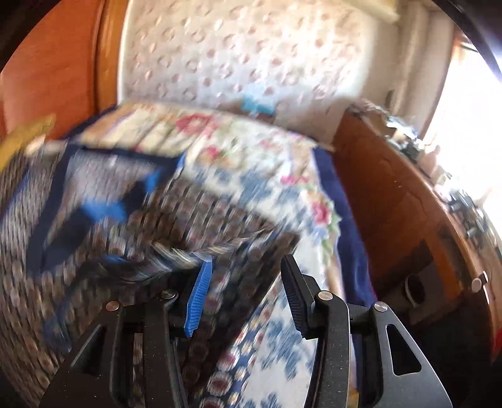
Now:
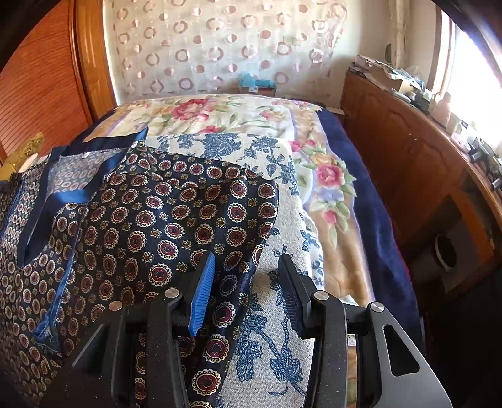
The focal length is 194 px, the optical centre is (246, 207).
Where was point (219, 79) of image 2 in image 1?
[223, 96]
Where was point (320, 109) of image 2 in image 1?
[315, 146]
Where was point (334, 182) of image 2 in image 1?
[321, 221]
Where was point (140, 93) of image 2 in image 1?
[143, 93]
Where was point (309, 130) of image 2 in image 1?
[304, 167]
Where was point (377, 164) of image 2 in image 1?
[359, 204]
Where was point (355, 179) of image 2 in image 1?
[340, 219]
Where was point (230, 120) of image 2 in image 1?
[231, 144]
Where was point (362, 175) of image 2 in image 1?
[347, 215]
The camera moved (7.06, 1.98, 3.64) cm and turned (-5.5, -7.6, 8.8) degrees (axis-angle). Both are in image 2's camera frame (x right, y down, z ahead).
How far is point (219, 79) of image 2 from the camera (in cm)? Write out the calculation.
Same point in image 1: (223, 96)
Lens distortion: too large to triangulate
Depth by eye ≈ 155.5 cm
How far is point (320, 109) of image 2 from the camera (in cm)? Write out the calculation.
Same point in image 1: (315, 146)
Lens distortion: too large to triangulate
Depth by eye ≈ 103.8 cm
